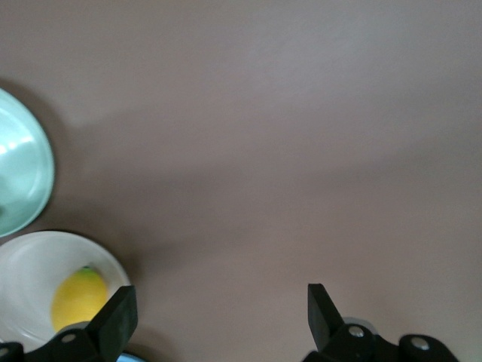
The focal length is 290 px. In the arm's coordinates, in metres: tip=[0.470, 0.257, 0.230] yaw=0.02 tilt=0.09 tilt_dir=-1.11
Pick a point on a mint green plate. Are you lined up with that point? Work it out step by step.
Mint green plate: pixel (25, 152)
Going straight down, the gripper lands at: (226, 198)
Offset right in the picture ≈ -0.229 m
Offset up in the picture ≈ 0.063 m
Picture right, in the arm's axes = (cos(yaw), sin(yaw)) = (cos(0.02), sin(0.02)) = (1.000, 0.020)
Picture up, in the arm's axes = (-sin(yaw), cos(yaw)) = (-0.020, 1.000)
Move = offset right × picture right + offset up × picture up = -0.229 × (1.000, 0.020) + 0.063 × (-0.020, 1.000) = (-0.230, 0.058) m
Goal = tip + move = (0.470, 0.257) + (-0.230, 0.058) = (0.240, 0.315) m
Length of the move = √((-0.230)² + 0.058²) = 0.237 m
Lined up (within 0.02 m)? 0.237 ≥ 0.02, so no
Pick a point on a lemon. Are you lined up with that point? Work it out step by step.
Lemon: pixel (80, 296)
Going straight down, the gripper lands at: (226, 198)
Offset right in the picture ≈ -0.176 m
Offset up in the picture ≈ -0.107 m
Picture right, in the arm's axes = (cos(yaw), sin(yaw)) = (cos(0.02), sin(0.02)) = (1.000, 0.020)
Picture up, in the arm's axes = (-sin(yaw), cos(yaw)) = (-0.020, 1.000)
Move = offset right × picture right + offset up × picture up = -0.176 × (1.000, 0.020) + (-0.107) × (-0.020, 1.000) = (-0.174, -0.111) m
Goal = tip + move = (0.470, 0.257) + (-0.174, -0.111) = (0.296, 0.146) m
Length of the move = √((-0.174)² + (-0.111)²) = 0.206 m
Lined up (within 0.02 m)? 0.206 ≥ 0.02, so no
